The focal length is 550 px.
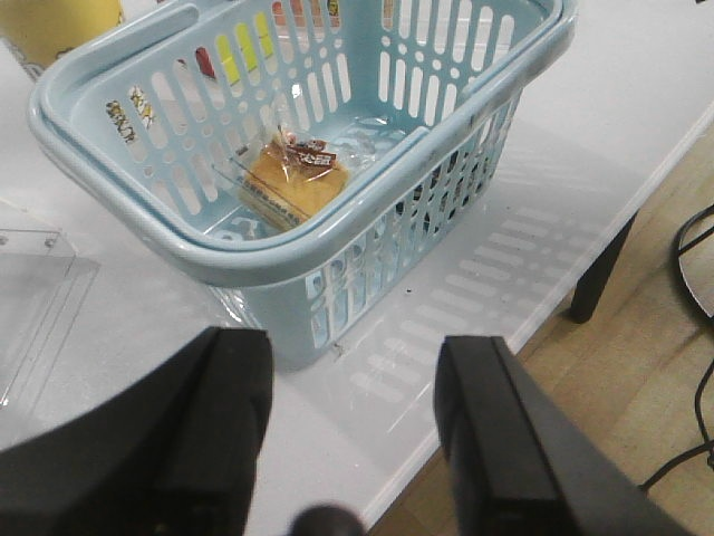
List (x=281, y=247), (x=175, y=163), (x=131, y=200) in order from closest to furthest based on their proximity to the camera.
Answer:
(x=281, y=247) → (x=131, y=200) → (x=175, y=163)

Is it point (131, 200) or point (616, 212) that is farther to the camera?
point (616, 212)

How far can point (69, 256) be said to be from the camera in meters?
0.490

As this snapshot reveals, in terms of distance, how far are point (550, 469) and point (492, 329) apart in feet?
1.175

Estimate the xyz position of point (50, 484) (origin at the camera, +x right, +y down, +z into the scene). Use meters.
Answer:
(-0.036, 0.028, 0.064)

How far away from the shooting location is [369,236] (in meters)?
0.337

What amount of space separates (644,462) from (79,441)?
1.267 m

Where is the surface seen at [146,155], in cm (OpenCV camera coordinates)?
(-15.7, -6.5, 40.8)

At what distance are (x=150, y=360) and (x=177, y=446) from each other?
374mm

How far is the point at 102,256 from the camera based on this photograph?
19.21 inches

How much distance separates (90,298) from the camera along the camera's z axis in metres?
0.462

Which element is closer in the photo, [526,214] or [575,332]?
[526,214]

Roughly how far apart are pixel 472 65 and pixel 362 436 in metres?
0.304

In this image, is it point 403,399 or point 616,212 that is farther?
point 616,212

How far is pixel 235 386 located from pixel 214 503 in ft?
0.080

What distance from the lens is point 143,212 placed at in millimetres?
265

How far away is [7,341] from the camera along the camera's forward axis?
0.443 metres

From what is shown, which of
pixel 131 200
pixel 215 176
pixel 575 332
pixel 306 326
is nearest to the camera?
pixel 131 200

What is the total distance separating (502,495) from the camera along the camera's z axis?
7.1 cm

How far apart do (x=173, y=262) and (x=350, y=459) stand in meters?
0.195

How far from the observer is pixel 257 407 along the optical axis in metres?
0.098

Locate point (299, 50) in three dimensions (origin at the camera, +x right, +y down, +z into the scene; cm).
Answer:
(-5.0, -16.5, 47.2)

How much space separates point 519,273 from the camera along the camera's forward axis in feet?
1.485
